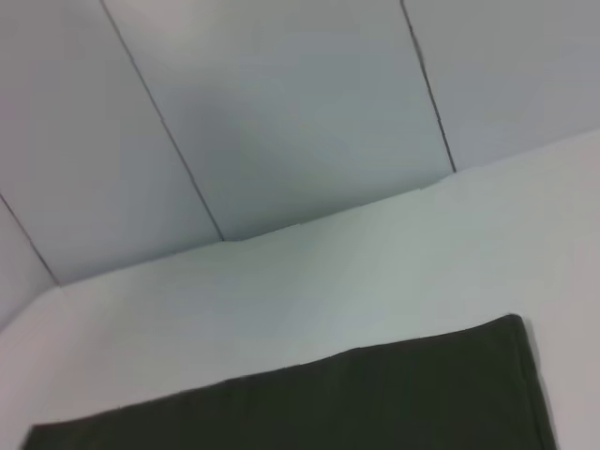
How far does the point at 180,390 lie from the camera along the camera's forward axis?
596mm

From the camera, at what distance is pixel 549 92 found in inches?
29.35

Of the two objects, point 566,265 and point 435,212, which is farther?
point 435,212

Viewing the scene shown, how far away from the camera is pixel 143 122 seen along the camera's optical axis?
888 millimetres

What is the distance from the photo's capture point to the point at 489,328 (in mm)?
494

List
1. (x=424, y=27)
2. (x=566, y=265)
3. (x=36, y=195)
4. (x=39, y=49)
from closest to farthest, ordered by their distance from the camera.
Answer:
(x=566, y=265) < (x=424, y=27) < (x=39, y=49) < (x=36, y=195)

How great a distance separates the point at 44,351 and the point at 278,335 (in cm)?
42.0

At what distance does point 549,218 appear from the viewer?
0.620 m

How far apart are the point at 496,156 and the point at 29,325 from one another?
793 mm

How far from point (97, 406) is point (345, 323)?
0.292m

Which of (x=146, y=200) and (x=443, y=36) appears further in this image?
(x=146, y=200)

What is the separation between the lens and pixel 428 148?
2.634 ft

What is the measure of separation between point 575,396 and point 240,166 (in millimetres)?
601

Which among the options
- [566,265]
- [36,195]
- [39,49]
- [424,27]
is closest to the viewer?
[566,265]

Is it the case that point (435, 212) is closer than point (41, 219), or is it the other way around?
point (435, 212)

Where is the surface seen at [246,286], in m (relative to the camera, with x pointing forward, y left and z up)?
(0.766, 0.080, -0.079)

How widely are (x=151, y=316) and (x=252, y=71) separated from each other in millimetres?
373

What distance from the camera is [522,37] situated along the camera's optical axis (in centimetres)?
72.1

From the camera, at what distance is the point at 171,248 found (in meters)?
0.992

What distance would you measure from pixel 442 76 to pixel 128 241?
1.957 feet

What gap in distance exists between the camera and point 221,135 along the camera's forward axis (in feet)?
2.835

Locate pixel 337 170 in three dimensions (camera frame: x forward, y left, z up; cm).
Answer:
(84.5, -4.9, 8.6)

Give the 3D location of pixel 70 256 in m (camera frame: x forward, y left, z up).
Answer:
(1.064, 0.435, -0.053)
